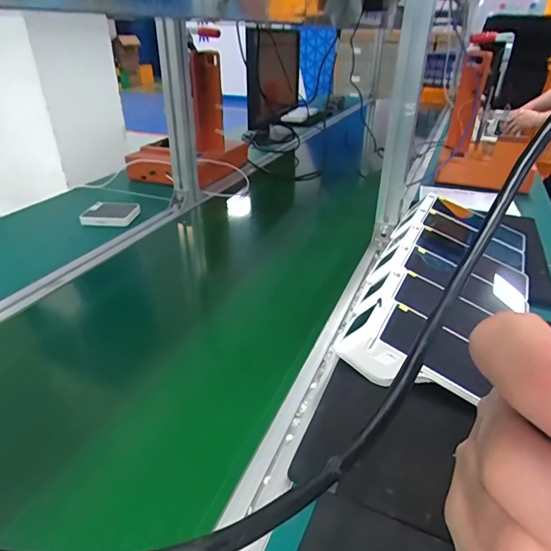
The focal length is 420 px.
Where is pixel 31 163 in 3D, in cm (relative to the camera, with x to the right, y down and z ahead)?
(-107.2, -49.3, 183.2)

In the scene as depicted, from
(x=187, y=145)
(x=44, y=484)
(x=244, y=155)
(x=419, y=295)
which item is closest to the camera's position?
(x=419, y=295)

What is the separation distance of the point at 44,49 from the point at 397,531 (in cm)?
185.0

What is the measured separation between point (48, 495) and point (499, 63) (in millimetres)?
2743

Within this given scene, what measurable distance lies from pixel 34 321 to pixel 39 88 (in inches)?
45.06

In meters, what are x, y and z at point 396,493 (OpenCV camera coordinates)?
(0.099, 0.179, 0.343)

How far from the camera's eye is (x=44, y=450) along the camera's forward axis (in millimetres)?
2226

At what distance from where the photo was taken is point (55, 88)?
5.376ft

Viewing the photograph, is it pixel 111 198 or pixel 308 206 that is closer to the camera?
pixel 111 198

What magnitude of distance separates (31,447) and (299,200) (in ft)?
6.518

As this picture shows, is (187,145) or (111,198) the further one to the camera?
(111,198)

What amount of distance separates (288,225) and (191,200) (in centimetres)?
48.7

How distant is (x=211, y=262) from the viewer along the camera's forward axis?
4.524 ft

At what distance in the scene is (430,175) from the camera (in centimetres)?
101.3

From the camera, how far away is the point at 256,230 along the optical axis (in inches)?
53.07

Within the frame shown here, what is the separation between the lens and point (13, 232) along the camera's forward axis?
3.351 feet

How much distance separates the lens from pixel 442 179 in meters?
1.051

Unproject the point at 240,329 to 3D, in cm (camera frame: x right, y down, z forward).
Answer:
(-13.6, 21.1, 162.9)

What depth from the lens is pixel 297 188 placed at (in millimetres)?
1259

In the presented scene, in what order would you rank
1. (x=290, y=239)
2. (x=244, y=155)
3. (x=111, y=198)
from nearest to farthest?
(x=111, y=198), (x=244, y=155), (x=290, y=239)

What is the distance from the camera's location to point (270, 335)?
1.647 m

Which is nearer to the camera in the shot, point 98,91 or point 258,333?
point 258,333

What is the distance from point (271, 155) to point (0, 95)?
1190mm
